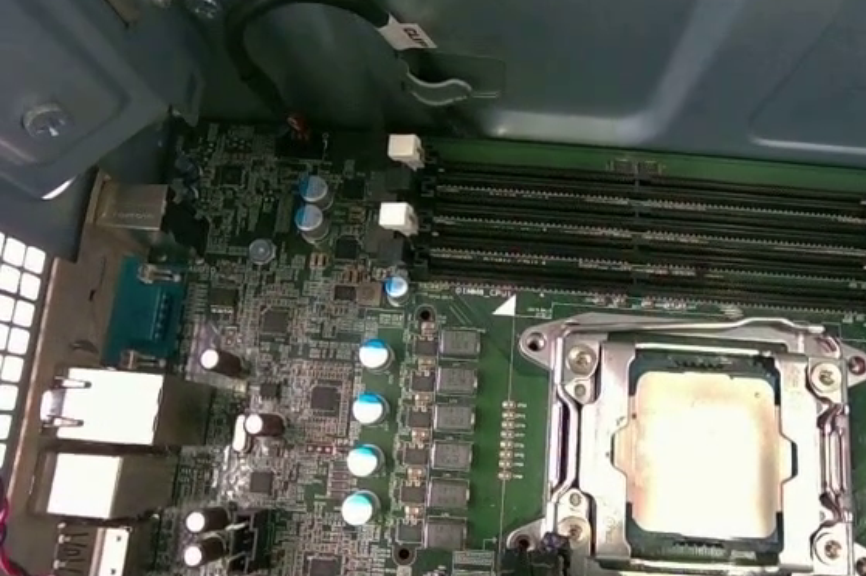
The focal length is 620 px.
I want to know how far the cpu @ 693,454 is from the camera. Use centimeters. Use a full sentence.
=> In this image, the depth of the cpu @ 693,454 is roughly 16.6 centimeters.
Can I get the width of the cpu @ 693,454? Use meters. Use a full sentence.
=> The cpu @ 693,454 has a width of 0.047 meters.
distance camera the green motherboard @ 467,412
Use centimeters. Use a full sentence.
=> The green motherboard @ 467,412 has a depth from the camera of 16.8 centimeters.
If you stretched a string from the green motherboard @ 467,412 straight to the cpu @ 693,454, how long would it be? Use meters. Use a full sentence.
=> The cpu @ 693,454 lies at a distance from the green motherboard @ 467,412 of about 0.062 meters.
